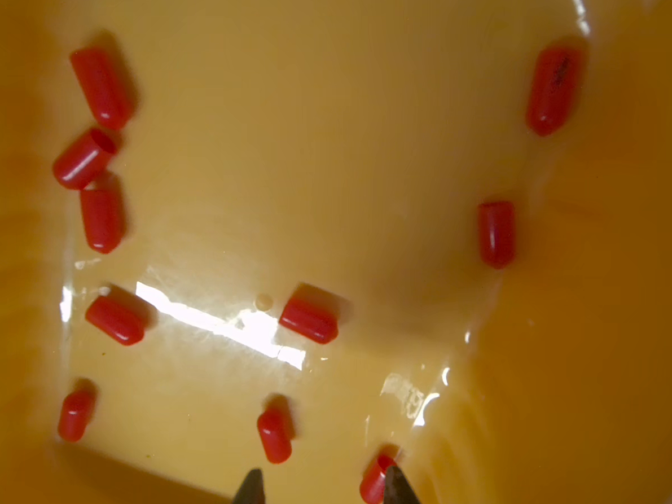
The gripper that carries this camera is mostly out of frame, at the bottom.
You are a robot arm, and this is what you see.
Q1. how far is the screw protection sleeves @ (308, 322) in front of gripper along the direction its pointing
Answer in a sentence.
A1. Only counting the approach direction, the screw protection sleeves @ (308, 322) is forward of the fingertip plane by 1.6in.

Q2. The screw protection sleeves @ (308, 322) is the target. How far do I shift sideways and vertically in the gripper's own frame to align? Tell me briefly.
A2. You'd move 0.2in to the left and 0.8in up.

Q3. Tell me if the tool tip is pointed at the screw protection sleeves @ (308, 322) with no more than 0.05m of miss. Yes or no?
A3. Yes.

